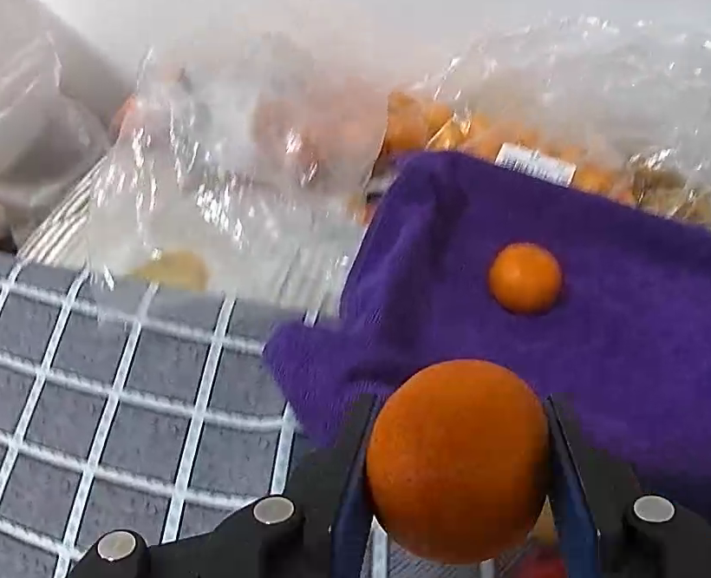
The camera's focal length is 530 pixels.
Q: Quick check: how far is pixel (307, 204) from the grey checked cloth at pixel (63, 409) (centimeters)? Use a full sentence.
A: The distance from pixel (307, 204) to the grey checked cloth at pixel (63, 409) is 17.4 centimeters.
Q: Relative to the camera, is pixel (218, 474) nearer than pixel (182, 187)?
A: yes
Q: what is distance of the grey checked cloth at pixel (63, 409) to the camera
I need it in centimeters. Use a full sentence.
A: The grey checked cloth at pixel (63, 409) is at a depth of 21.9 centimeters.
Q: Between pixel (84, 141) and pixel (329, 80), which is nearer the lens? Use a full sentence.
A: From the camera's viewpoint, the closer of pixel (329, 80) and pixel (84, 141) is pixel (329, 80).
Q: Q: distance between pixel (218, 474) and pixel (701, 409) (centimeters)? Use a full sentence.
A: The distance of pixel (218, 474) from pixel (701, 409) is about 24.6 centimeters.
Q: Which has the larger distance to the camera, pixel (525, 29) or pixel (701, 409)? Use a full sentence.
A: Of the pair pixel (525, 29) and pixel (701, 409), the one farther out is pixel (525, 29).
Q: What's the depth to pixel (307, 204) (centimeters)? Use a full sentence.
A: Pixel (307, 204) has a depth from the camera of 30.5 centimeters.
